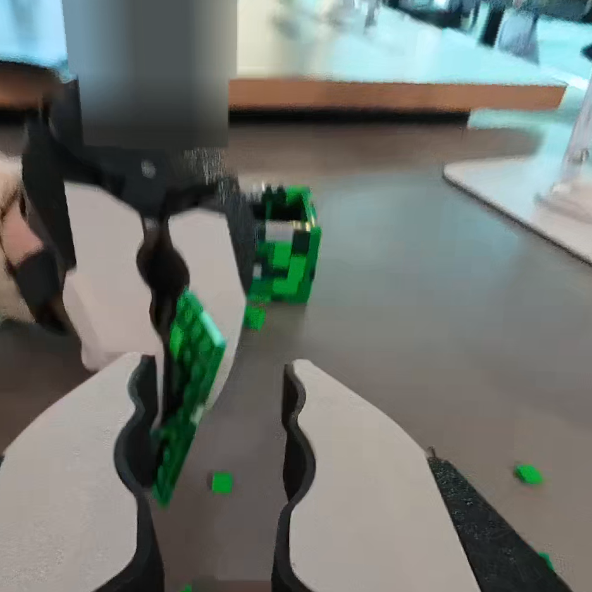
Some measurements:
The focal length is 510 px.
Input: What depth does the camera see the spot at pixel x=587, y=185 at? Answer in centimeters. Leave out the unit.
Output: 56.4
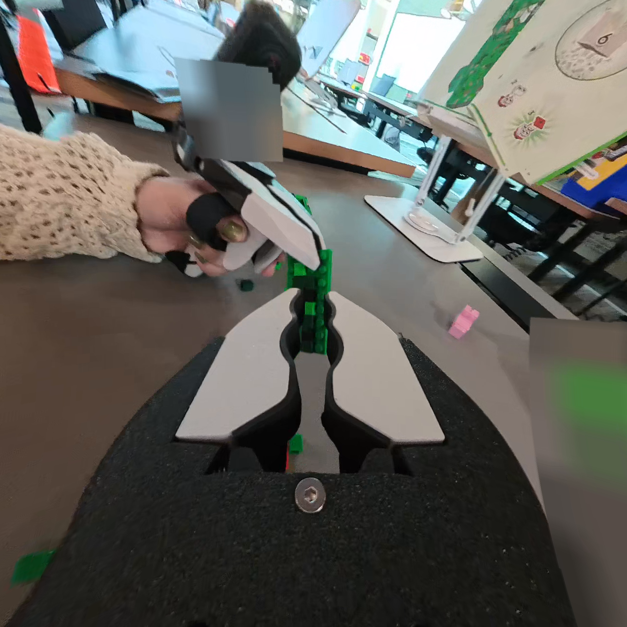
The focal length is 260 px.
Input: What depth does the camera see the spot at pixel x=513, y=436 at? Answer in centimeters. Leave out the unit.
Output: 23.1
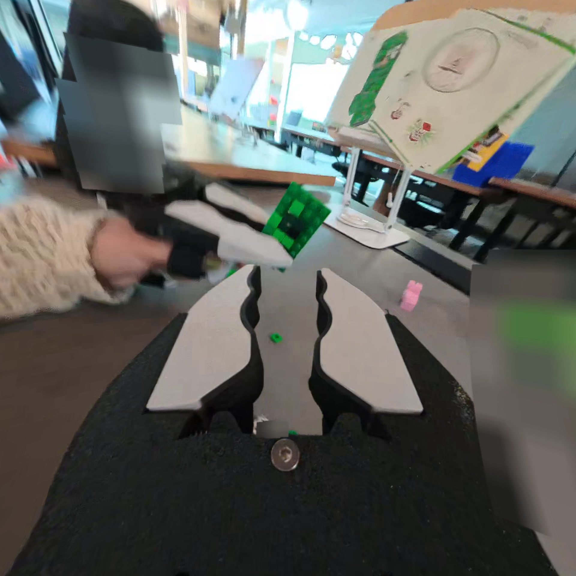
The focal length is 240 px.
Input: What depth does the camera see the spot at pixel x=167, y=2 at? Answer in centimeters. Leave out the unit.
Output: 443.3
